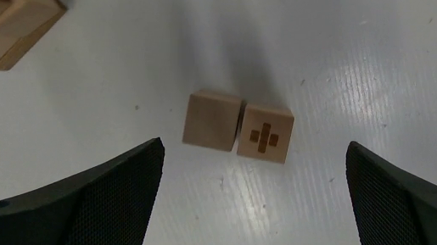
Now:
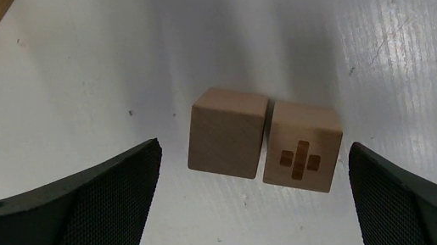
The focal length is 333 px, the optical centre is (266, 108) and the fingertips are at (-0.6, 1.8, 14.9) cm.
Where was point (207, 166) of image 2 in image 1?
[197, 141]
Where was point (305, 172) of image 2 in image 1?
[267, 147]
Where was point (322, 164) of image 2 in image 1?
[279, 141]
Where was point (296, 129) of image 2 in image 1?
[262, 114]
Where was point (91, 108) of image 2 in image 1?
[105, 103]
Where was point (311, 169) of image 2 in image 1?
[272, 144]
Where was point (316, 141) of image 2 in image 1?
[275, 123]
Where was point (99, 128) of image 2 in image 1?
[110, 119]
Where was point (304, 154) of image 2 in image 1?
[267, 133]
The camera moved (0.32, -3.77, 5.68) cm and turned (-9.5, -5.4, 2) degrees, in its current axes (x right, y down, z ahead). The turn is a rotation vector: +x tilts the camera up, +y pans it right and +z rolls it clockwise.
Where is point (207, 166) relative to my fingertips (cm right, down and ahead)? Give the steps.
Match in image 1: (197, 141)
Lens distortion: small
Without the rotation = (197, 141) rotated by (9.5, 5.4, -2) degrees = (230, 87)
Parallax in y = 87 - 166 = -79 px
Pixels from centre = 87 - 108 = -21 px
Depth = (focal length × move down - pixels from centre × move ahead) / parallax = (333 × (-3.77) - (-21) × 5.68) / (-79) = (-1255.41 - (-119.28)) / (-79) = -1136.13 / (-79) = 14.4 cm
Right of the camera = (x - centre x) × depth / focal length = (207 - 266) × 14.4 / 333 = -2.6 cm
Down from the camera = (y - centre y) × depth / focal length = (166 - 108) × 14.4 / 333 = 2.5 cm
Offset = (right, down, depth) - fingertips = (-2.6, 2.5, 14.4) - (-0.6, 1.8, 14.9) = (-2.0, 0.7, -0.5) cm
Would closing now pinch that exact spot? yes
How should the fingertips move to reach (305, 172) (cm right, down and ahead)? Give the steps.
Match in image 1: (267, 147)
Lens distortion: small
Without the rotation = (267, 147) rotated by (9.5, 5.4, -2) degrees = (299, 91)
Parallax in y = 91 - 172 = -81 px
Pixels from centre = 91 - 108 = -17 px
Depth = (focal length × move down - pixels from centre × move ahead) / parallax = (333 × (-3.77) - (-17) × 5.68) / (-81) = (-1255.41 - (-96.56)) / (-81) = -1158.85 / (-81) = 14.3 cm
Right of the camera = (x - centre x) × depth / focal length = (305 - 266) × 14.3 / 333 = 1.7 cm
Down from the camera = (y - centre y) × depth / focal length = (172 - 108) × 14.3 / 333 = 2.7 cm
Offset = (right, down, depth) - fingertips = (1.7, 2.7, 14.3) - (-0.6, 1.8, 14.9) = (2.3, 0.9, -0.6) cm
Would closing now pinch that exact spot? maybe
